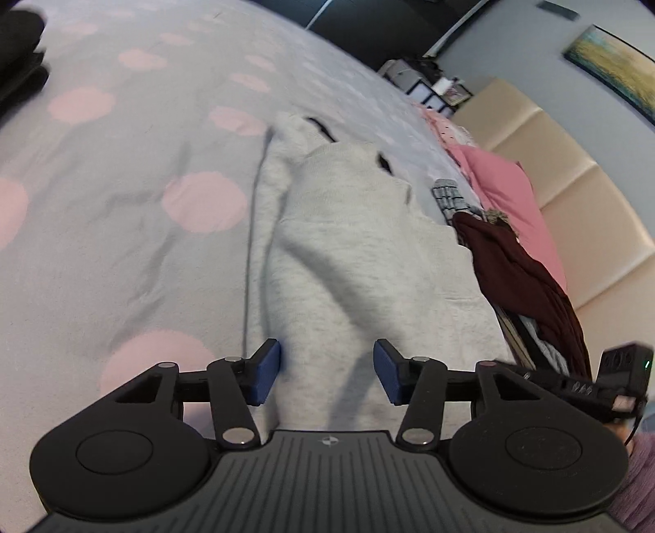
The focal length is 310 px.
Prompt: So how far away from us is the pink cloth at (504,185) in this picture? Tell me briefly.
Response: About 93.6 cm.

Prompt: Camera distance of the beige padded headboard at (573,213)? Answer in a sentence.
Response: It's roughly 90.5 cm from the lens.

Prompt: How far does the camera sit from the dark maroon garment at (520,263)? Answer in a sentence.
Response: The depth is 49.8 cm.

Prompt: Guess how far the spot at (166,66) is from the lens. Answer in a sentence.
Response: The spot at (166,66) sits about 29.2 cm away.

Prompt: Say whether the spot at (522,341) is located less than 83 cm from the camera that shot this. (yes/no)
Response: yes

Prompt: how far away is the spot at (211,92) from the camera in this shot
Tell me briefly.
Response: Looks like 31.6 cm.

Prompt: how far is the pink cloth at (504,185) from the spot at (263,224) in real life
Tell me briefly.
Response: approx 101.4 cm

